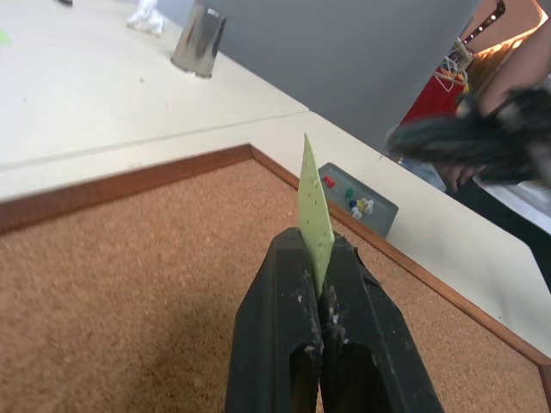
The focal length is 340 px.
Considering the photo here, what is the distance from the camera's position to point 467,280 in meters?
0.316

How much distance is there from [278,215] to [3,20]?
354mm

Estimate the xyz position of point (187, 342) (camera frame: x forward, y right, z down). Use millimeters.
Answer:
(132, -34, 53)

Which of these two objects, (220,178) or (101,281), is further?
(220,178)

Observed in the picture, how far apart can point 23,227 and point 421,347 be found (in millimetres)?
209

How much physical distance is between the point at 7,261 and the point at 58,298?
2.6cm

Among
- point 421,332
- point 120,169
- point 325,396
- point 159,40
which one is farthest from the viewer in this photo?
point 159,40

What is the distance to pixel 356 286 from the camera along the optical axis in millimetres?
65

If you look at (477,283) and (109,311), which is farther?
(477,283)

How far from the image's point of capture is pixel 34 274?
12.7 centimetres

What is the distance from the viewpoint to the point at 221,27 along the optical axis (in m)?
0.461

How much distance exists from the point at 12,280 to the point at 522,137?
0.278 meters

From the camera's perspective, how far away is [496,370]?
0.669ft

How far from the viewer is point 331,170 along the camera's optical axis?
385mm

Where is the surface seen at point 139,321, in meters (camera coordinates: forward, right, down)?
(0.131, -0.053, 0.044)

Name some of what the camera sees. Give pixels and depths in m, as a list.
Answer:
- tray (359, 199): 0.358 m

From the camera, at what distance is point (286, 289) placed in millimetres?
64

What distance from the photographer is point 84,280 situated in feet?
0.440
